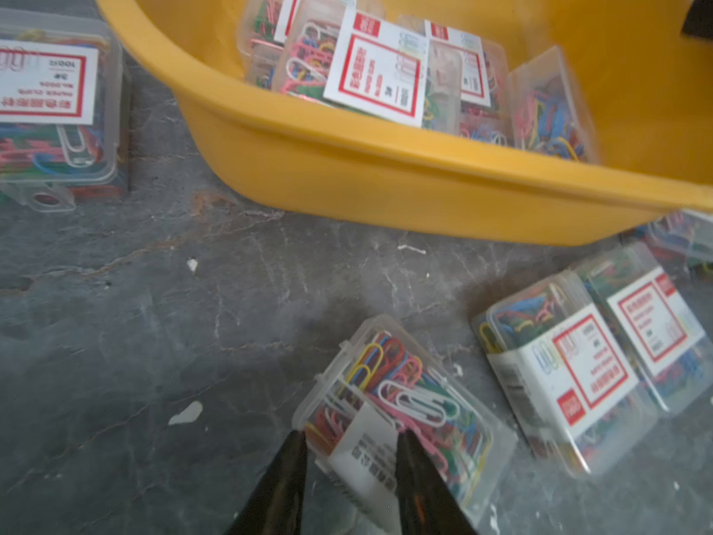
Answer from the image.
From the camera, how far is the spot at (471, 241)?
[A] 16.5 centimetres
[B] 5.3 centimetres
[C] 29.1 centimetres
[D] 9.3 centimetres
A
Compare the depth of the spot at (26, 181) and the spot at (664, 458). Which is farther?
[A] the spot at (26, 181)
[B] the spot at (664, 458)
B
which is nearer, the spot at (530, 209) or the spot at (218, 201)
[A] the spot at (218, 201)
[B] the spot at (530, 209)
B
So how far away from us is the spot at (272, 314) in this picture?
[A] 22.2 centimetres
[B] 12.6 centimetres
B
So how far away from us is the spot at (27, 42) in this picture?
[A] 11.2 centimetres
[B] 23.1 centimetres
A
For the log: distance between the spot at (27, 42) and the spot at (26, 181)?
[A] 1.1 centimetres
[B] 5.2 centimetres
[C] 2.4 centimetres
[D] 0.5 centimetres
B
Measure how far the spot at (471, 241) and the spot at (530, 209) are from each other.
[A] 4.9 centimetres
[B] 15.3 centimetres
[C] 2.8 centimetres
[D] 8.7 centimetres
A
